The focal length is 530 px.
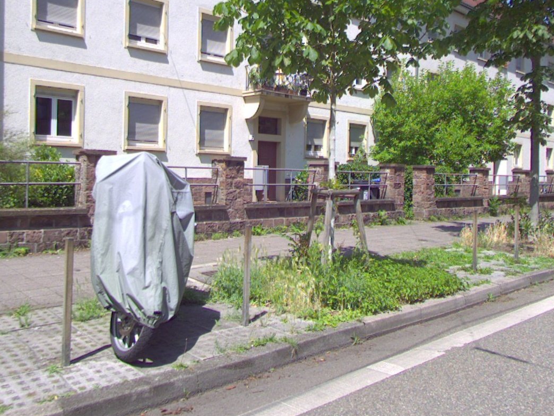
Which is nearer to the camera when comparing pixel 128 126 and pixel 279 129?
pixel 128 126

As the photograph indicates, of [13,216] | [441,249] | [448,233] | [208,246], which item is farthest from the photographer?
[448,233]

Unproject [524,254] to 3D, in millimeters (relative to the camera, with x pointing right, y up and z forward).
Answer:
(4471, -795, 10118)

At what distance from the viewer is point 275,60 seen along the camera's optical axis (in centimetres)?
571

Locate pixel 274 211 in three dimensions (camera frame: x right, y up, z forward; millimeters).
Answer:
(-62, -59, 11446)

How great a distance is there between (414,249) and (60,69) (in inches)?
401

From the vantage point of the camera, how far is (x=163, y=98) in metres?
16.1

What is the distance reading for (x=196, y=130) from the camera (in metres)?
17.1

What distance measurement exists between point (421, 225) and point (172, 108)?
26.9 feet

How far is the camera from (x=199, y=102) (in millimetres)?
17168

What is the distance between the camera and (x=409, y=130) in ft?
69.1

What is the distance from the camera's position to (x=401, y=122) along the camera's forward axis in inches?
887

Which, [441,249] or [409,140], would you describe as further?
[409,140]

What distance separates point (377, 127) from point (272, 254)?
1569 centimetres

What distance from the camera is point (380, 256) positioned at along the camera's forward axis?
9.10 meters

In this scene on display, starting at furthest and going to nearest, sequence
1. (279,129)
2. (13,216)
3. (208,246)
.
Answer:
(279,129)
(208,246)
(13,216)

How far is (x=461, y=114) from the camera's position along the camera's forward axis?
23437 mm

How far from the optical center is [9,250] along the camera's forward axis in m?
7.52

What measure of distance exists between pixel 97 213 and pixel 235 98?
14.7 m

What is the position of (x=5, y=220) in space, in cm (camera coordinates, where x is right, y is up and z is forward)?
(-404, -18, 755)

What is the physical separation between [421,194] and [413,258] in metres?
7.47

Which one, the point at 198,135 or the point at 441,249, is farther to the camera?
the point at 198,135

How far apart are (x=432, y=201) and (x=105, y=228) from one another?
13316 mm
